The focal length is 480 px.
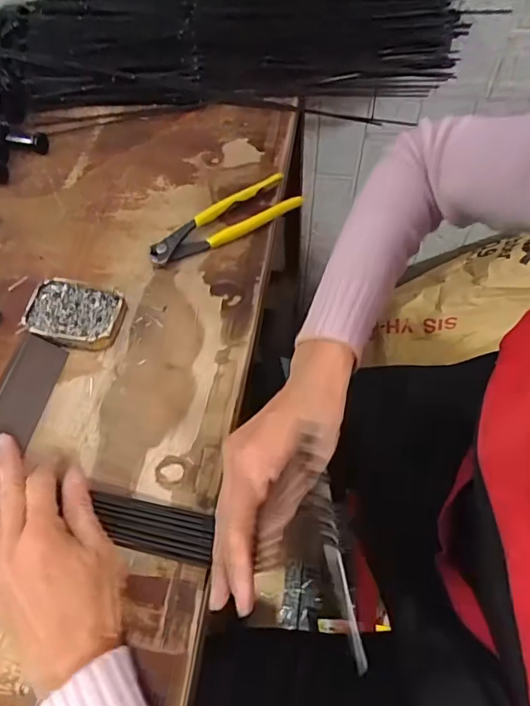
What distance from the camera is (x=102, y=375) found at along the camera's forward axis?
0.42 meters

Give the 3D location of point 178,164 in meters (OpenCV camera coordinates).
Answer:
(-0.099, -0.215, 0.532)

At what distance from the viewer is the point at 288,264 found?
3.561 feet

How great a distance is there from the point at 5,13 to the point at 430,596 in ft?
2.79

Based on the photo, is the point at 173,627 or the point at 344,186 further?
the point at 344,186

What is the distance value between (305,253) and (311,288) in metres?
0.11

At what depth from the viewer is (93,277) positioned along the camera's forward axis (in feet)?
1.56

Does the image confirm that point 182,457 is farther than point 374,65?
No

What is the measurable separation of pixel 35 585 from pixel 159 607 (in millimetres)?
89

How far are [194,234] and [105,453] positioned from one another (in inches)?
9.13

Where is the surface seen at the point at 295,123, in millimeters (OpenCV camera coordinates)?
(35, -267, 545)

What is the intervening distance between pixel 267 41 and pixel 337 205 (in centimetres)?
40.1

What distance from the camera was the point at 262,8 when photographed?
56.5 centimetres

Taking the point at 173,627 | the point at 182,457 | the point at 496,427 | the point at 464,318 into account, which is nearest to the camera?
the point at 496,427

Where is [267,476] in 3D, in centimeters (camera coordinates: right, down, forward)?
(0.1, 7.8, 31.3)

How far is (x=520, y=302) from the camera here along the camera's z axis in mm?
858

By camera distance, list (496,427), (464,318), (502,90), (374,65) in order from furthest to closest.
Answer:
(464,318)
(502,90)
(374,65)
(496,427)

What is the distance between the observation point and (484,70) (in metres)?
0.65

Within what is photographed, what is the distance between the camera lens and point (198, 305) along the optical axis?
45.3 cm

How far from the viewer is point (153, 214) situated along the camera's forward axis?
507 mm

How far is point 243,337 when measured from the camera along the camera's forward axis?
435 mm

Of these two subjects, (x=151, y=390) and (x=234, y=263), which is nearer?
(x=151, y=390)

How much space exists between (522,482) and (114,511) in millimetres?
270
